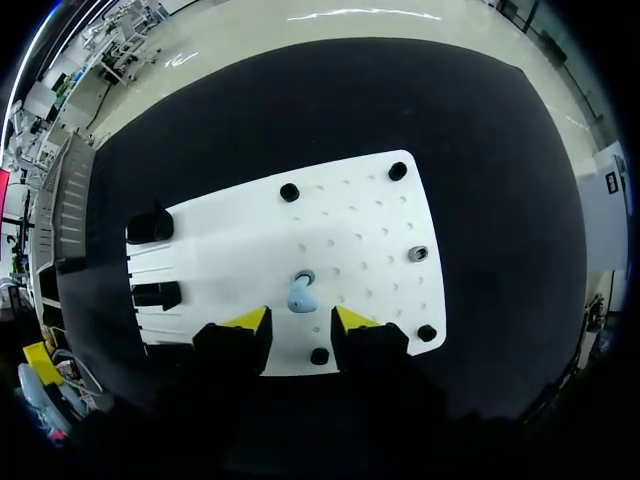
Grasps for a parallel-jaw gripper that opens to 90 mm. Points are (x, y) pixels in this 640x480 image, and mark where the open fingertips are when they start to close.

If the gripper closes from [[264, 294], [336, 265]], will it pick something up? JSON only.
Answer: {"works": true}

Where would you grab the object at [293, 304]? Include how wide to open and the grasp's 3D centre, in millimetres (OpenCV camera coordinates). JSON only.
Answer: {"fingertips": [[279, 297], [330, 279]], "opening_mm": 37, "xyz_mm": [-2, 37, 136]}

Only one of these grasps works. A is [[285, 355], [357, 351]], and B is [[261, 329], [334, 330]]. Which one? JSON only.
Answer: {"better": "A", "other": "misses"}

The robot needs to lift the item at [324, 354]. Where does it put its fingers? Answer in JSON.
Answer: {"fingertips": [[320, 371], [321, 335]]}

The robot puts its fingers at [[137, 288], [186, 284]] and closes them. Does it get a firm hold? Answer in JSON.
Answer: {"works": true}

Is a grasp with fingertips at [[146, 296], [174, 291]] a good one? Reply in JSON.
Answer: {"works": false, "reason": "too_narrow"}

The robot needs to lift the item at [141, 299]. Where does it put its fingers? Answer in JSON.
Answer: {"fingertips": [[157, 270], [162, 317]]}

